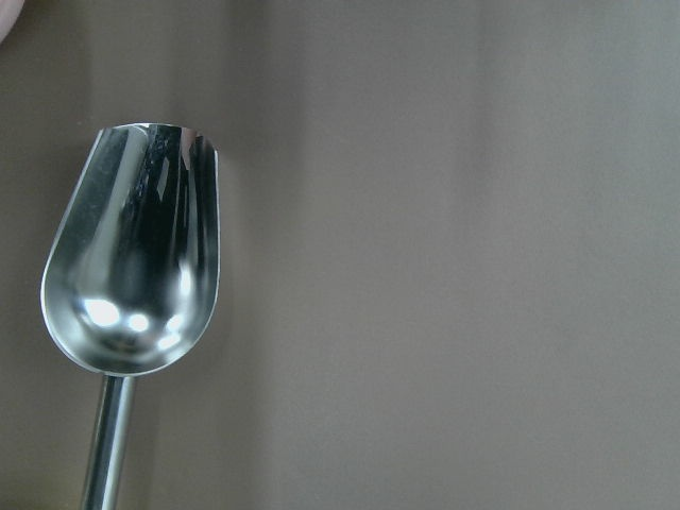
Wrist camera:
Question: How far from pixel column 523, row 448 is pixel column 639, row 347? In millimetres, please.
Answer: 100 millimeters

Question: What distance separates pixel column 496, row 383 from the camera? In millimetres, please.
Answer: 321 millimeters

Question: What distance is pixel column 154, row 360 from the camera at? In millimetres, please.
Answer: 275 millimeters

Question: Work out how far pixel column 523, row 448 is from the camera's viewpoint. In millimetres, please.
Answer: 326 millimeters

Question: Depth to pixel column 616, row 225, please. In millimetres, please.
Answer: 310 millimeters

